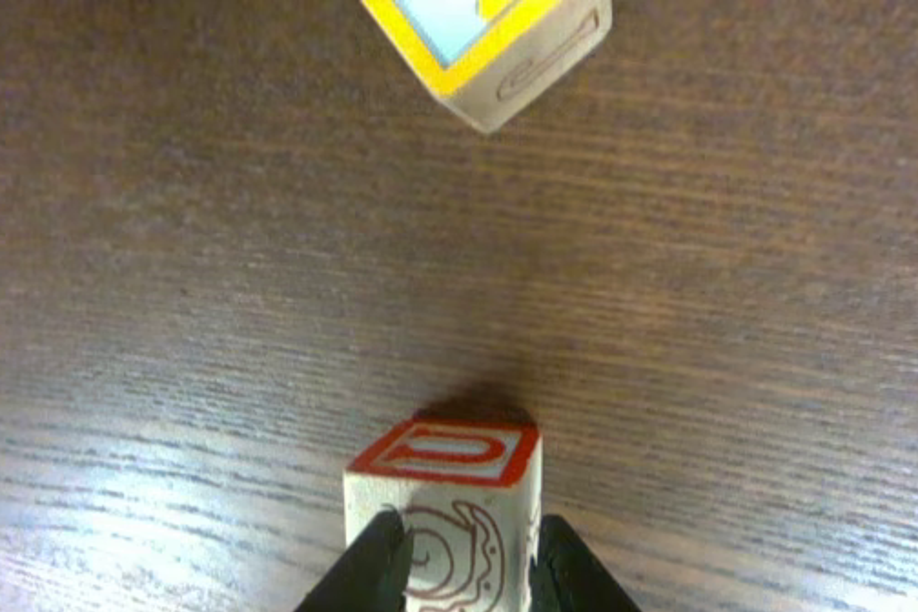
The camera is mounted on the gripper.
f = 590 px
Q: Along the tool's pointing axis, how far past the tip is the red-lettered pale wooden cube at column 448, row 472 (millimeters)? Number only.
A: 7
